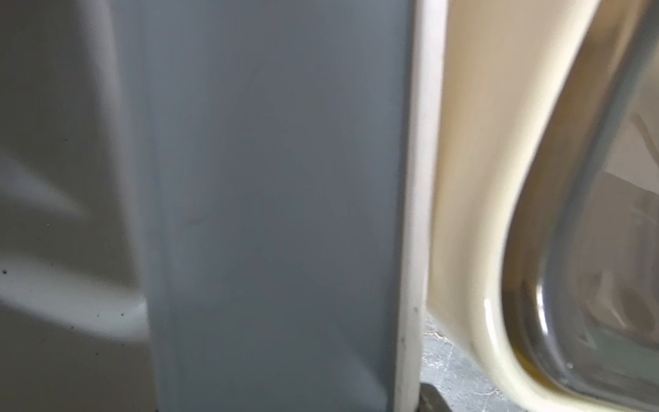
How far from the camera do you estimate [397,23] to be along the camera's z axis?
0.204ft

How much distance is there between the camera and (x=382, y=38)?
62 millimetres

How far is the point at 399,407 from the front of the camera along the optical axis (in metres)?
0.079

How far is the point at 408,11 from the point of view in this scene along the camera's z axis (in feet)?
0.203

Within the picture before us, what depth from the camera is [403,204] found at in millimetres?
70

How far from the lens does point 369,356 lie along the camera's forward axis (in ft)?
0.245

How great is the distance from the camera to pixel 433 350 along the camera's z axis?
0.546 ft

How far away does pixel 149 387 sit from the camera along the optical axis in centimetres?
12.8

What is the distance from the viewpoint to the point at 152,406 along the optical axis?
130 millimetres
